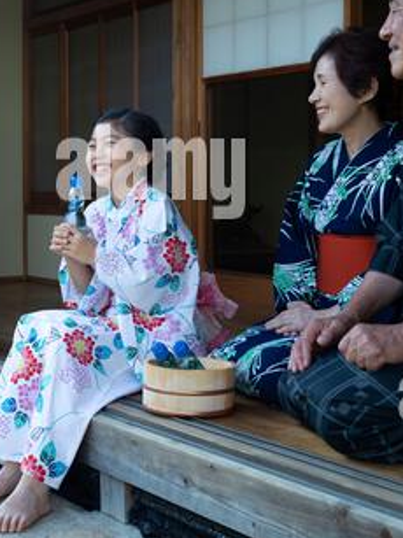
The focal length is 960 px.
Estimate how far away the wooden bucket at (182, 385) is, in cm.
257.2
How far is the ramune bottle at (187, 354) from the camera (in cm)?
280.7
